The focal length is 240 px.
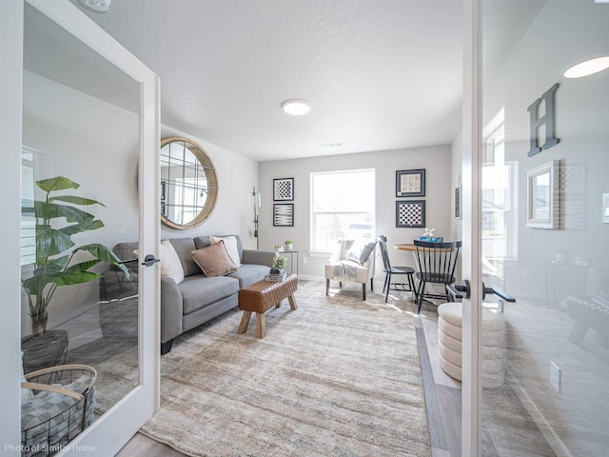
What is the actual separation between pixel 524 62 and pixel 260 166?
473 centimetres

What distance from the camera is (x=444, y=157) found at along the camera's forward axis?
161 inches

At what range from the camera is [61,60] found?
115 cm

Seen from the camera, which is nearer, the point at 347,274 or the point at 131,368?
the point at 131,368

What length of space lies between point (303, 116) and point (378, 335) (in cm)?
264

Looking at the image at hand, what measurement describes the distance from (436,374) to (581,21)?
2.11m

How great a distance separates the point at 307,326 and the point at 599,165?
258cm

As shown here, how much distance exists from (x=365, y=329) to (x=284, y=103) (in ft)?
8.56

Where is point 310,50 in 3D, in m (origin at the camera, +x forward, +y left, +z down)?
(1.79, -0.05, -1.30)

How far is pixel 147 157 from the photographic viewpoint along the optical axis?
57.1 inches

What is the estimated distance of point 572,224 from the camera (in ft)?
2.26

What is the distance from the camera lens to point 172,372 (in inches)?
74.3

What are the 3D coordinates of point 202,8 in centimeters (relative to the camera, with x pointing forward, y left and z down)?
(143, 60, -129)

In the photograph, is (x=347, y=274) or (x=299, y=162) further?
(x=299, y=162)

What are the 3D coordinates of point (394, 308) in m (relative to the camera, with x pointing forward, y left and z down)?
(3.30, -1.22, 1.09)

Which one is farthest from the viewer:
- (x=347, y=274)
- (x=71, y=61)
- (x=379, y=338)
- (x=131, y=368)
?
(x=347, y=274)

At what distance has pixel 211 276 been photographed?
120 inches

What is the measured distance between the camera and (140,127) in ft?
4.68

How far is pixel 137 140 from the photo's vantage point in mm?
1431

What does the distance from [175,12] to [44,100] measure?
2.94 ft

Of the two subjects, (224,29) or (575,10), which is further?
(224,29)

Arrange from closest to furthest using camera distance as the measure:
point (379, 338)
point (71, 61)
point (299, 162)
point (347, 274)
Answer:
point (71, 61) < point (379, 338) < point (347, 274) < point (299, 162)

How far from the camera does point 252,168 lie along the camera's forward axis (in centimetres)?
512
